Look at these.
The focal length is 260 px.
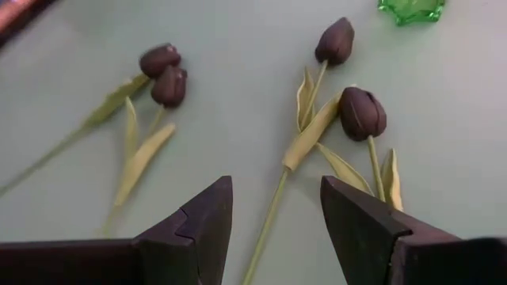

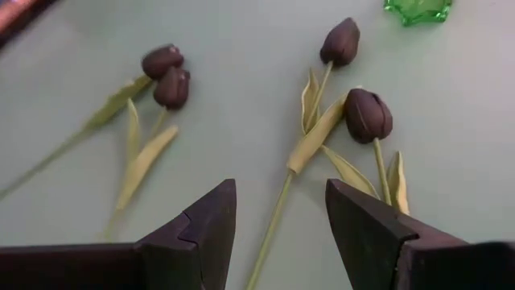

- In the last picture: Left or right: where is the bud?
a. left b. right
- b.
